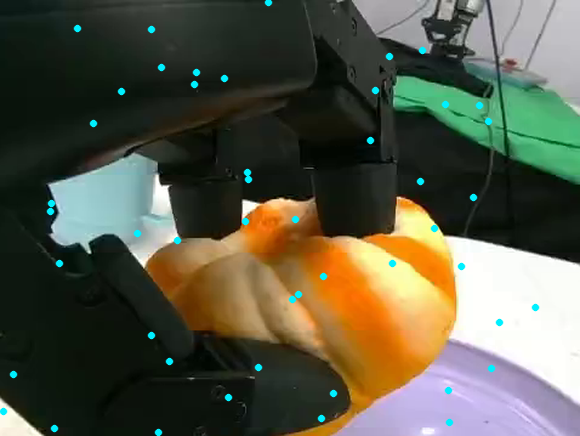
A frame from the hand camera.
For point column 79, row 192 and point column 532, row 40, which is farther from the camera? Point column 532, row 40.
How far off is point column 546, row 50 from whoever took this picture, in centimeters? Around 178.6 cm.
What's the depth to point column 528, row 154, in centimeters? Around 66.2 cm.
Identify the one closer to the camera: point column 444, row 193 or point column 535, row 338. Point column 535, row 338.
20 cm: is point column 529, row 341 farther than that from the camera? Yes.
